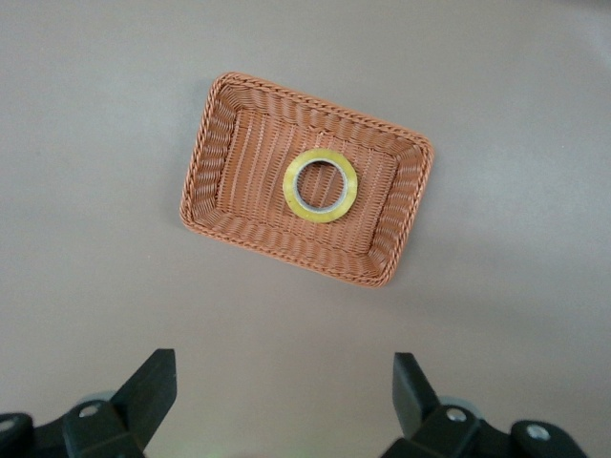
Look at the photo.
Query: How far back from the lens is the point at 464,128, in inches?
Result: It's roughly 23.7 in from the lens.
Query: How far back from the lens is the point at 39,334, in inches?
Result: It's roughly 26.2 in from the lens.
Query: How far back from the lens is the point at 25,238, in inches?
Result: It's roughly 25.1 in from the lens.
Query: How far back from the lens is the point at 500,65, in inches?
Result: It's roughly 23.0 in from the lens.
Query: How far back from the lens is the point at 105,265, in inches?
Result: It's roughly 25.4 in from the lens.
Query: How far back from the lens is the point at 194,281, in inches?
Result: It's roughly 25.5 in from the lens.
